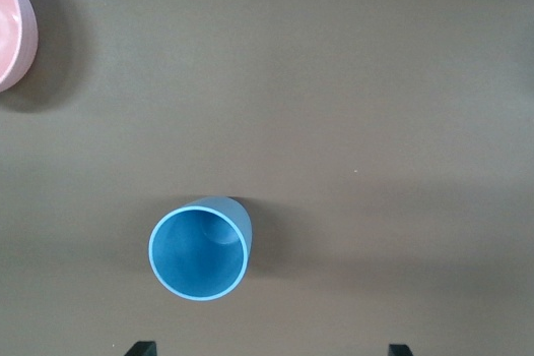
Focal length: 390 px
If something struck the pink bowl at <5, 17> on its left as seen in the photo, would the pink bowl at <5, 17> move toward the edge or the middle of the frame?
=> the middle
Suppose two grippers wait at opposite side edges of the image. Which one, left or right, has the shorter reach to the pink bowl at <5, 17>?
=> left
